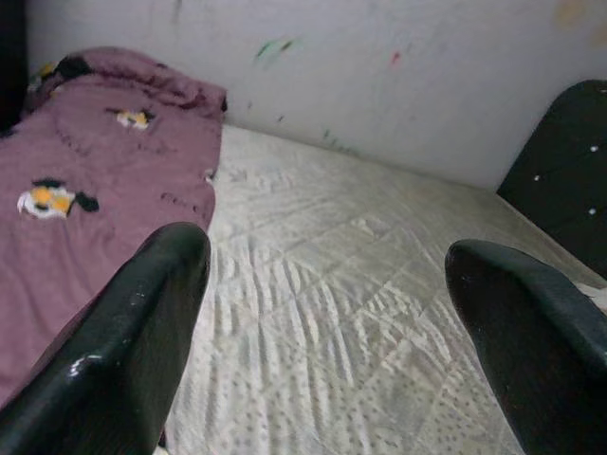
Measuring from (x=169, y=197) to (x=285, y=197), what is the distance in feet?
1.048

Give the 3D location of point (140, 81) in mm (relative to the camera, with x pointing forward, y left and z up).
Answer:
(1178, 504, 445)

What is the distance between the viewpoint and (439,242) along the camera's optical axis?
3.572 feet

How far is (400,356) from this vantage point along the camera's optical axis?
65.1 centimetres

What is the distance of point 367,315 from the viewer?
0.716 meters

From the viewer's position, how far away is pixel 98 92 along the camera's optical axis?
1.101 m

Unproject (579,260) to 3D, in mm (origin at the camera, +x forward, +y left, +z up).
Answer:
(1340, -953, -117)

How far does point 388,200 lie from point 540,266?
3.872ft

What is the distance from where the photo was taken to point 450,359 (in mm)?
684

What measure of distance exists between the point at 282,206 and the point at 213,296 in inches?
15.20

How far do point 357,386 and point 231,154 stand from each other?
0.789 meters

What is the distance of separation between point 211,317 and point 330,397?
212 millimetres

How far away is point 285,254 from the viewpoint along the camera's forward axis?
79.5cm

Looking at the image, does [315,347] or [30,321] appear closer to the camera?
[30,321]

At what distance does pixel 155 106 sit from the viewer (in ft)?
3.786

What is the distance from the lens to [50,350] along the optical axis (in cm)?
5.9

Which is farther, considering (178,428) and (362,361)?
(362,361)

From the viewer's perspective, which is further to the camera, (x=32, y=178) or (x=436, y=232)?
(x=436, y=232)

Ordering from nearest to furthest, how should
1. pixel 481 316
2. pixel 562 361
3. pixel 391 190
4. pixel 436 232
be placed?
pixel 562 361 → pixel 481 316 → pixel 436 232 → pixel 391 190

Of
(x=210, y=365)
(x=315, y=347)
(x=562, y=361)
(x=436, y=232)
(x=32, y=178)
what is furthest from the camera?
(x=436, y=232)

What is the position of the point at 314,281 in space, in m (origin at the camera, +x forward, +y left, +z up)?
(0.751, -0.017, -0.106)

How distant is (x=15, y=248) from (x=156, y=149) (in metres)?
0.456

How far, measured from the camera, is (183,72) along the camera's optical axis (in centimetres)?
125.8
